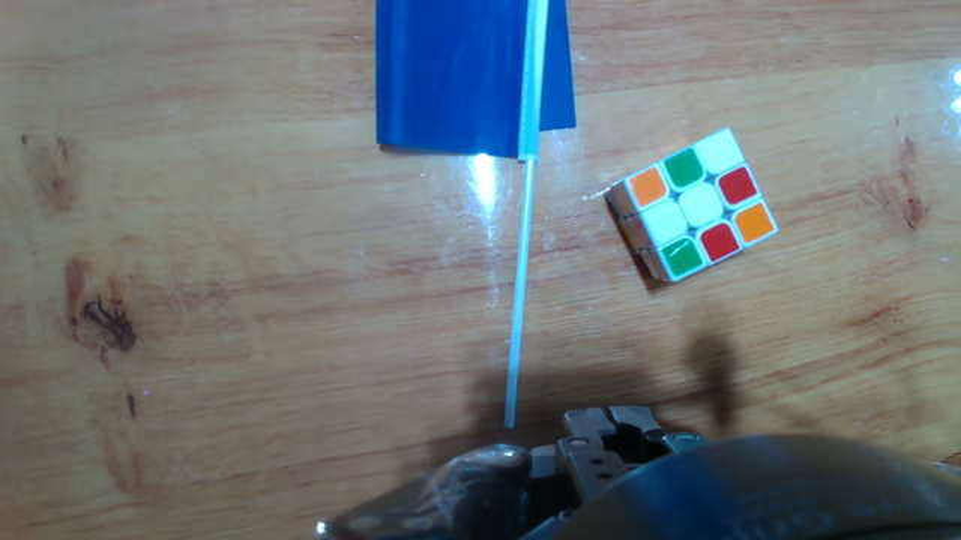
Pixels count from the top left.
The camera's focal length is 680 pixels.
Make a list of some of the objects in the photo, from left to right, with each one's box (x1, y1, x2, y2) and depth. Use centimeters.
1. blue flag: [375, 0, 577, 158], 36.8 cm
2. rubik's cube: [607, 129, 778, 282], 31.9 cm

